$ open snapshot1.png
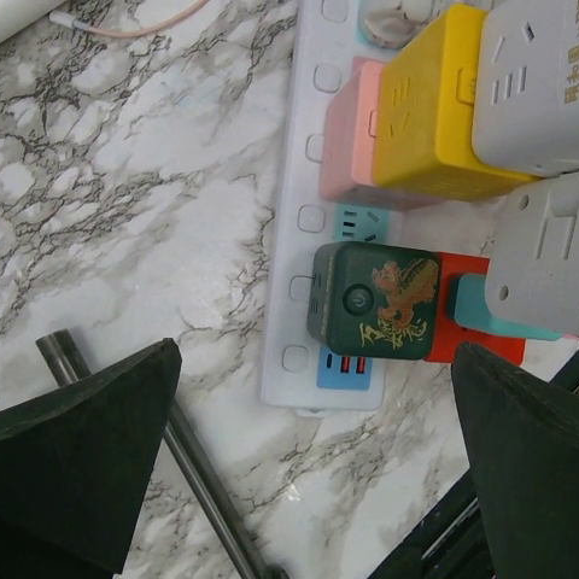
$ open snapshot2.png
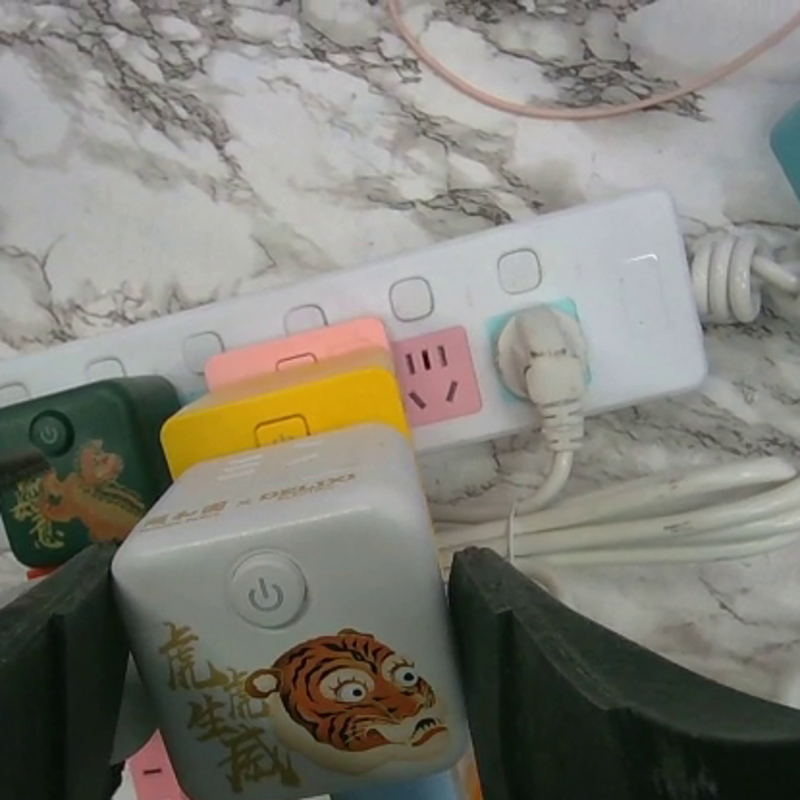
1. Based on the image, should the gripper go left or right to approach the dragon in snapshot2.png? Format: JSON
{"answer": "left"}
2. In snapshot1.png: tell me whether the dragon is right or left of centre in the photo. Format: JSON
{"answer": "right"}
